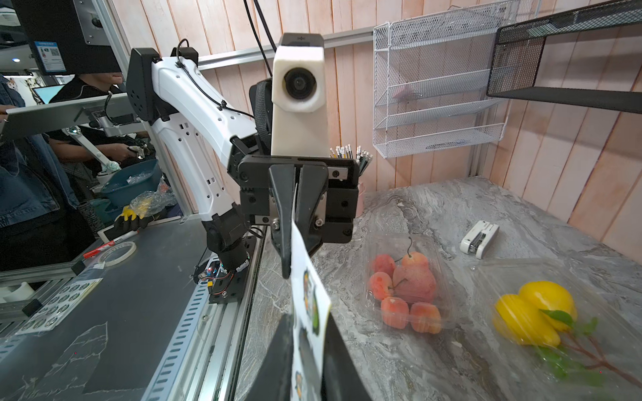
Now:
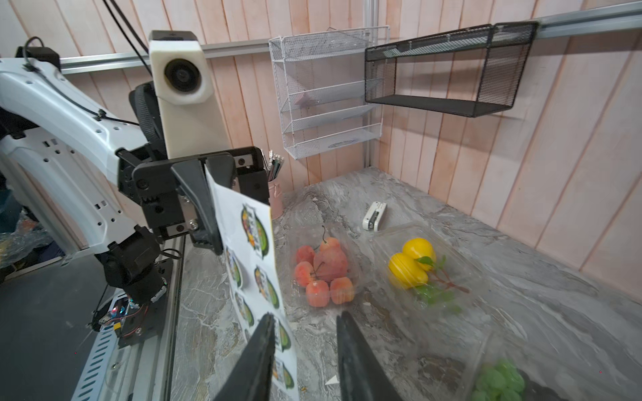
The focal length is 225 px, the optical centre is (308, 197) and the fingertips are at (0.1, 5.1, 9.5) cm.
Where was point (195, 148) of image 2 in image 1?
[296, 150]
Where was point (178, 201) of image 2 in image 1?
[268, 198]
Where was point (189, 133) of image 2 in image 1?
[294, 137]
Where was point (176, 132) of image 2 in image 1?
[282, 135]
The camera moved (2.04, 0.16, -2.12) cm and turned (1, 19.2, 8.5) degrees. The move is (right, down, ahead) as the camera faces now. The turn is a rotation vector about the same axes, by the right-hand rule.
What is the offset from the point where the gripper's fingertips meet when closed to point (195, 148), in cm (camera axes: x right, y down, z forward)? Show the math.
Match in image 1: (296, 150)
Lens distortion: small
With the camera's turn undone = (296, 150) rotated by (-1, -19.2, -8.5) degrees = (209, 159)
Shift in x = 209 - 195 = 14 px
Pixels from centre = 209 - 308 = -99 px
Depth = (focal length · move right - pixels from centre · move ahead) / shift = (225 · 2.04 - (-99) · (-2.12)) / 14 = (459 - 209.88) / 14 = 249.12 / 14 = 17.8 cm
Right of the camera ≈ -8.9 cm
Down from the camera ≈ -3.6 cm
Offset = (right, down, depth) - fingertips = (-8.9, -3.6, 17.8) - (0.1, 5.1, 9.5) = (-9.0, -8.7, 8.3) cm
Between the fingers? no
